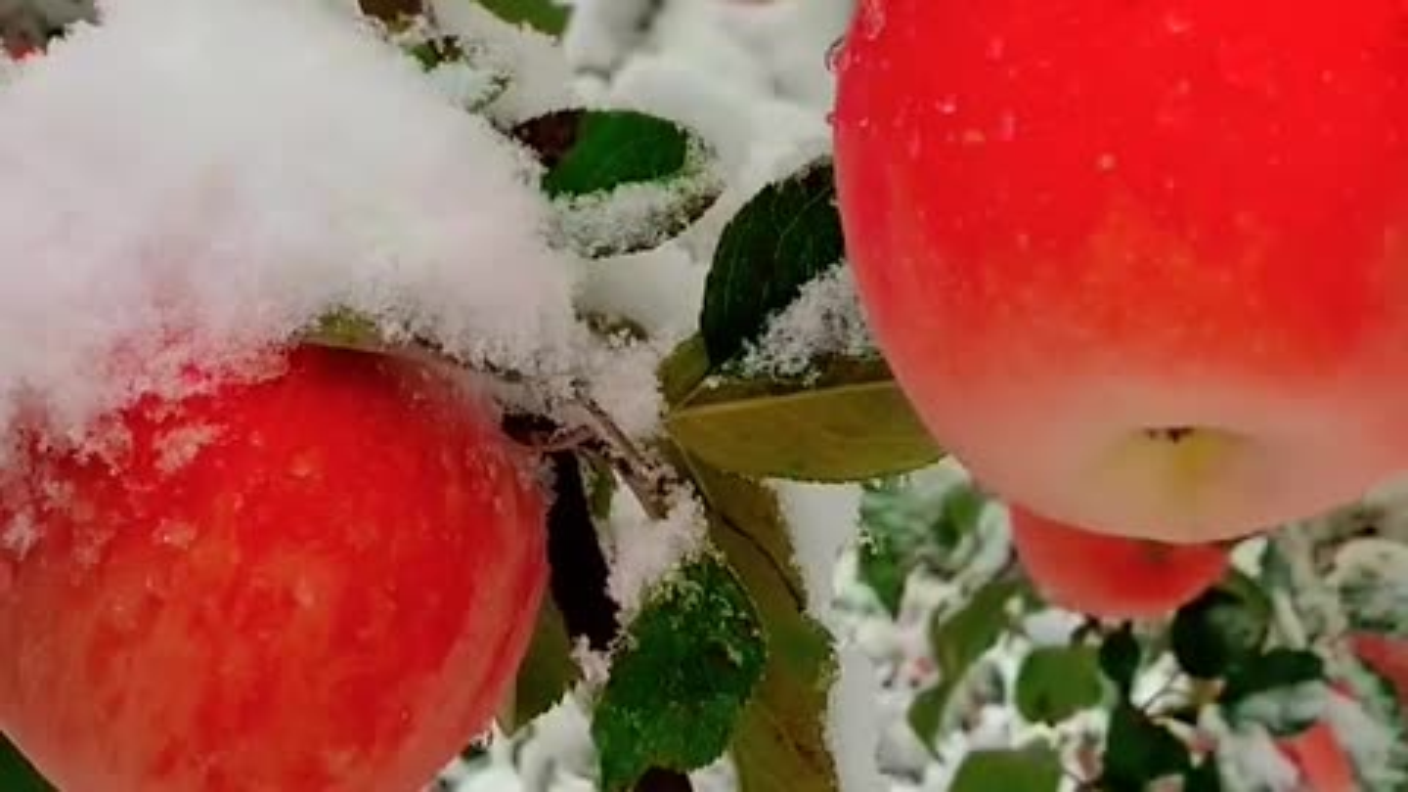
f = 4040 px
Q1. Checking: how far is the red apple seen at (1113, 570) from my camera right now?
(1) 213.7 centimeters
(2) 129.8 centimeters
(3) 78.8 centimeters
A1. 2

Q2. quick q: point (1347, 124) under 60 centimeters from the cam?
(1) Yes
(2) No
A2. 2

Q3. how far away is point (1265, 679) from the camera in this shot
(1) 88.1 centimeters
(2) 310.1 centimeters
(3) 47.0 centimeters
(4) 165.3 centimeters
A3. 4

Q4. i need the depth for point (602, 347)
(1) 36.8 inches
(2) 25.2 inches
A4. 1

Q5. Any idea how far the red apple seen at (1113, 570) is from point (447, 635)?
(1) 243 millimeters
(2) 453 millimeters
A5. 2

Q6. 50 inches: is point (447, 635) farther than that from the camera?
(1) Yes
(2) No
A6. 2

